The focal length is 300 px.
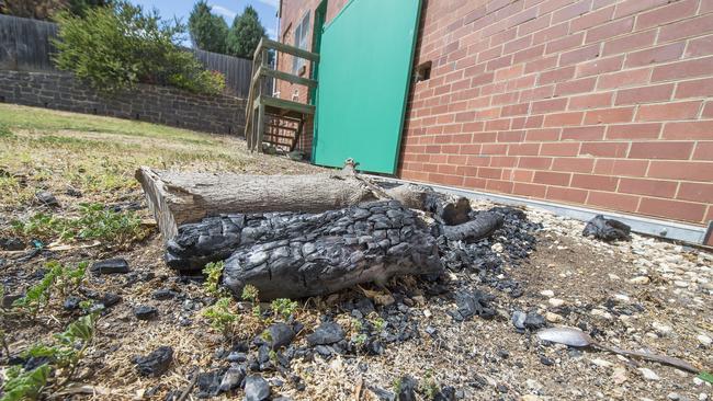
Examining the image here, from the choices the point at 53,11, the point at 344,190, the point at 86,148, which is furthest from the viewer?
the point at 53,11

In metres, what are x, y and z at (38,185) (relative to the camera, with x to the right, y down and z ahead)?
(-2.35, -0.11, 2.19)

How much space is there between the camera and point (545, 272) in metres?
1.60

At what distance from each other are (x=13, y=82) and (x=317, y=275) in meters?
13.9

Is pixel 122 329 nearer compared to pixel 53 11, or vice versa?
pixel 122 329

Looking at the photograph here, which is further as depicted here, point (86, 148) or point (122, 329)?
point (86, 148)

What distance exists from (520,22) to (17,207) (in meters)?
3.89

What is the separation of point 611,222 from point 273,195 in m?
2.06

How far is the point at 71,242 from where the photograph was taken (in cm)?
151

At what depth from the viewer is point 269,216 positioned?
5.04 feet

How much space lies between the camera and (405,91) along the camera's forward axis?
12.5 ft

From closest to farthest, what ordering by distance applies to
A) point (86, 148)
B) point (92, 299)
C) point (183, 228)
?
point (92, 299) → point (183, 228) → point (86, 148)

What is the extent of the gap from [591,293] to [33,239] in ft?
9.11

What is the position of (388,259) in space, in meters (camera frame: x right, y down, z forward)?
(0.15, 0.27, 1.35)

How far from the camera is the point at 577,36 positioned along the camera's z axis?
2129mm

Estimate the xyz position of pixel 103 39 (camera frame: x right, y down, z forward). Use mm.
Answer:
(-8510, -5409, 9961)

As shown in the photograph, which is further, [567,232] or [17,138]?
[17,138]

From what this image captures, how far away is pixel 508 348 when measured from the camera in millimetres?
1120

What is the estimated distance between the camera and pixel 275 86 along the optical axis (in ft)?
37.8

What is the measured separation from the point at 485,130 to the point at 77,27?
13.9 meters

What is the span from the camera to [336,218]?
1.53 meters

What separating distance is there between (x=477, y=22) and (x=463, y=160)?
53.1 inches

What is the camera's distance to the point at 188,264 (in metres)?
1.34
